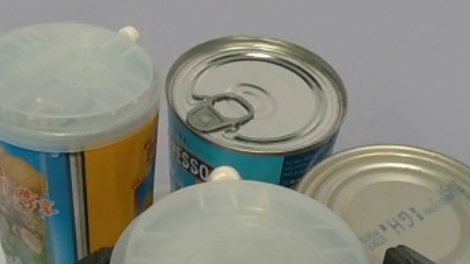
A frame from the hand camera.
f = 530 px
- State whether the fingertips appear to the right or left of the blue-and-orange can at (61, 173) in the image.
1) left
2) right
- 2)
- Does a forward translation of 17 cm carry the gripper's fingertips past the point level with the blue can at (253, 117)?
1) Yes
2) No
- 1)
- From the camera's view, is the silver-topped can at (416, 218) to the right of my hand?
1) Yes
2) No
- 1)
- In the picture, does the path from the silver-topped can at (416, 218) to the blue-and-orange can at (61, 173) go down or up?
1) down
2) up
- 2)
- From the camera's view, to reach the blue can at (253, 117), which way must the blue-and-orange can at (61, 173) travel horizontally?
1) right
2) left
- 1)
